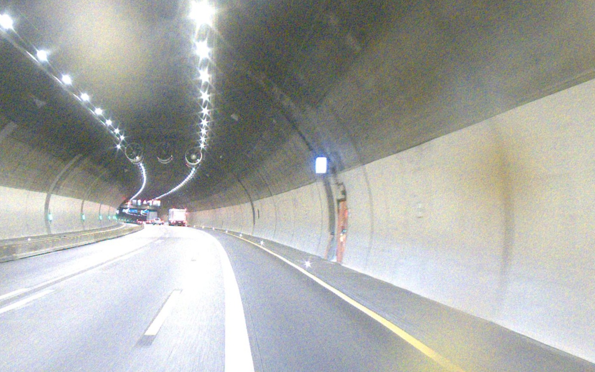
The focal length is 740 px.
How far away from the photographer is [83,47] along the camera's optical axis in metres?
29.3

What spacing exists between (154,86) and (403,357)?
3170 cm

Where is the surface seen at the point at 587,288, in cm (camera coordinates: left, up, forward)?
(-340, -115, 887)

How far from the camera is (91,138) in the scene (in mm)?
51779

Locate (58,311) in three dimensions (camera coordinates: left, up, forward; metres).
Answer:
(3.94, -1.98, 12.02)

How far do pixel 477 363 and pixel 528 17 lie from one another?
13.0 feet

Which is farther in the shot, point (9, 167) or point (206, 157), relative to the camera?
point (206, 157)

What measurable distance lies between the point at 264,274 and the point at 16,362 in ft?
45.9

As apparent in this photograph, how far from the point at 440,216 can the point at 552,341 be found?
5776mm

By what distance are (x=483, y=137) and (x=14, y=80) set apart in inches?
950

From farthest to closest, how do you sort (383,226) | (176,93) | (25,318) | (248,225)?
(248,225) > (176,93) > (383,226) > (25,318)

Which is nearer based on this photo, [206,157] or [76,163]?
[76,163]

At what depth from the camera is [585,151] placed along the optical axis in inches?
350

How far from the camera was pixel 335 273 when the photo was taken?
21813 millimetres

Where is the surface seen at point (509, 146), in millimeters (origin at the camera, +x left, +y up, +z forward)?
(-3100, 547, 11118)

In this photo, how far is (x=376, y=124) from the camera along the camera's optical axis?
58.6ft

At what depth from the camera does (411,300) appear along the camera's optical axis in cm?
1468

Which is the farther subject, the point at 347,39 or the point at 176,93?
the point at 176,93

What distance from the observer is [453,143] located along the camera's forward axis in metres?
13.6

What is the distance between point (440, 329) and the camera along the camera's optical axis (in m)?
10.5

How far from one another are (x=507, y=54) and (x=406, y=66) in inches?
156

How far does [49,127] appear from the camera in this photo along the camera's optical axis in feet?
137

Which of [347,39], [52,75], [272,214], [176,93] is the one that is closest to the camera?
[347,39]
